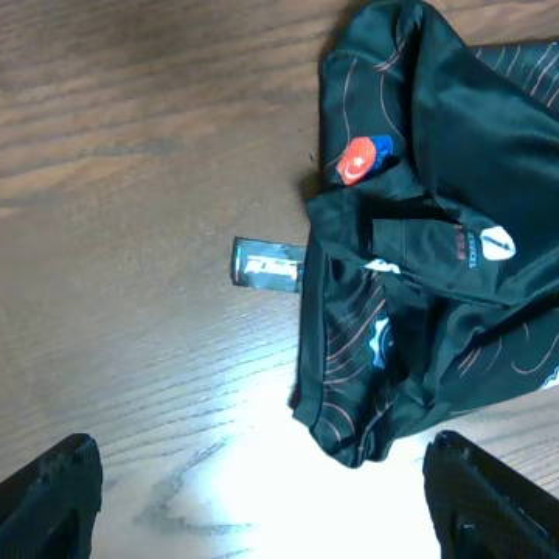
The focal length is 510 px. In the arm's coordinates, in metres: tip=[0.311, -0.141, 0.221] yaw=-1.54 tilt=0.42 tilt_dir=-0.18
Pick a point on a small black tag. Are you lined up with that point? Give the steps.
Small black tag: pixel (267, 263)
Spot straight below the gripper: (229, 317)
Gap right in the picture ≈ 0.024 m
Gap up in the picture ≈ 0.034 m
Picture right, in the arm's axes = (cos(yaw), sin(yaw)) = (cos(-1.54), sin(-1.54)) = (0.031, -1.000)
Picture up, in the arm's axes = (-sin(yaw), cos(yaw)) = (1.000, 0.031)
Move = gap right × picture right + gap up × picture up = 0.024 × (0.031, -1.000) + 0.034 × (1.000, 0.031) = (0.035, -0.023) m
New position = tip + move = (0.311, -0.141) + (0.035, -0.023) = (0.346, -0.164) m
Length of the move = √(0.035² + (-0.023)²) = 0.042 m
Lined up (within 0.02 m)? 0.042 ≥ 0.02, so no
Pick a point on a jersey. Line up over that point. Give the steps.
Jersey: pixel (494, 233)
Spot straight below the gripper: (229, 317)
Gap right in the picture ≈ 0.157 m
Gap up in the picture ≈ 0.054 m
Picture right, in the arm's axes = (cos(yaw), sin(yaw)) = (cos(-1.54), sin(-1.54)) = (0.031, -1.000)
Picture up, in the arm's axes = (-sin(yaw), cos(yaw)) = (1.000, 0.031)
Move = gap right × picture right + gap up × picture up = 0.157 × (0.031, -1.000) + 0.054 × (1.000, 0.031) = (0.059, -0.155) m
New position = tip + move = (0.311, -0.141) + (0.059, -0.155) = (0.370, -0.296) m
Length of the move = √(0.059² + (-0.155)²) = 0.166 m
Lined up already (within 0.02 m)? 0.166 ≥ 0.02, so no
